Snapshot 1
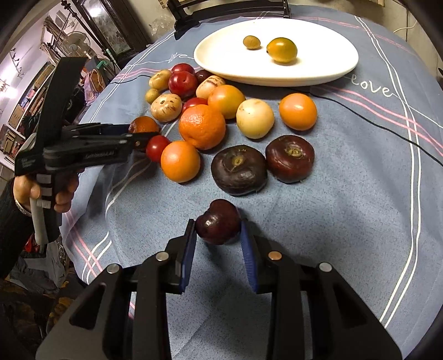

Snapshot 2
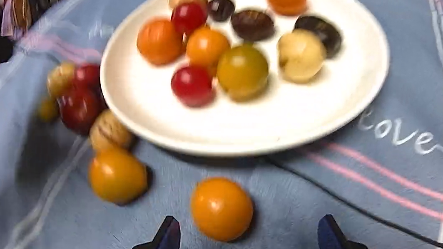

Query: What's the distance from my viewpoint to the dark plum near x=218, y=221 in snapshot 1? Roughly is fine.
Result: Roughly 11 cm.
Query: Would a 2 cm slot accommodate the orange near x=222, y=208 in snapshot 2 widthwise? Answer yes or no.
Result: No.
